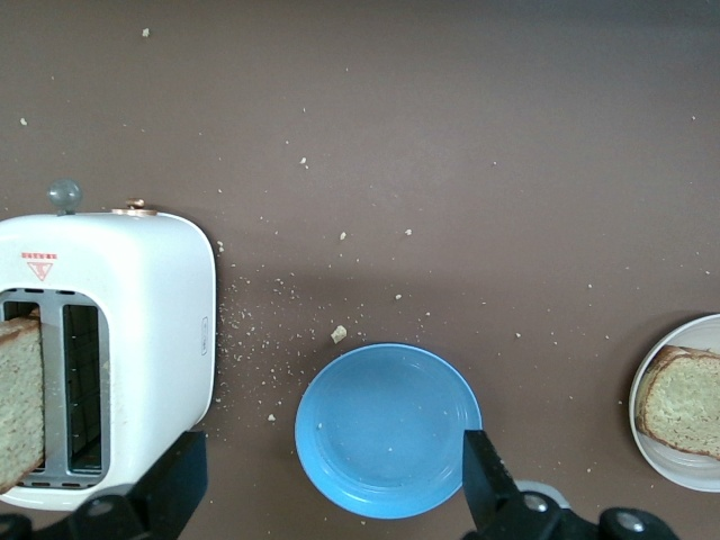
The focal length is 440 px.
**Question:** sideways move needed to align with the toaster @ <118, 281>? Tell me briefly.
**Answer:** Something like 160mm to the left.

**Question:** sideways move needed to align with the blue plate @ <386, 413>? Tell me briefly.
**Answer:** Something like 34mm to the right.

**Question:** sideways move needed to align with the bread slice @ <678, 390>? Tell me briefly.
**Answer:** Something like 336mm to the right.

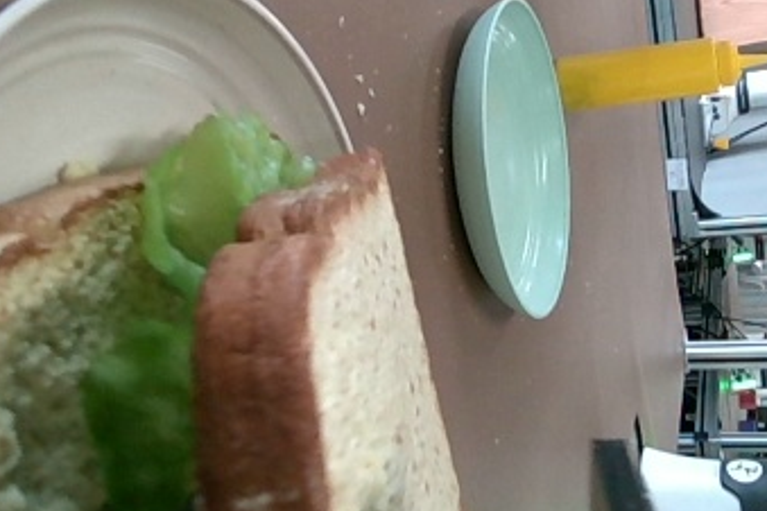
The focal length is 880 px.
**Question:** sideways move needed to align with the bread slice @ <324, 457>? Tell me briefly.
**Answer:** Something like 10mm to the left.

**Question:** sideways move needed to align with the plate @ <510, 134>? Tell me briefly.
**Answer:** Something like 26mm to the right.

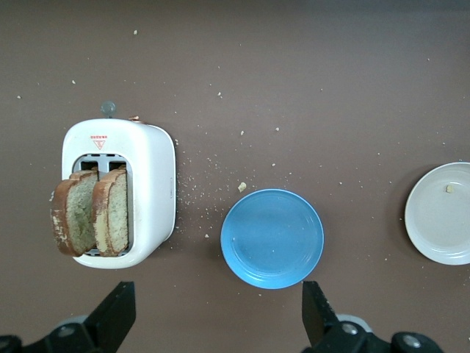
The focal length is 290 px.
**Question:** sideways move needed to align with the slice @ <70, 207>? Tell me briefly.
**Answer:** Something like 195mm to the left.

**Question:** sideways move needed to align with the blue plate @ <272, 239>? Tell me briefly.
**Answer:** Something like 78mm to the right.

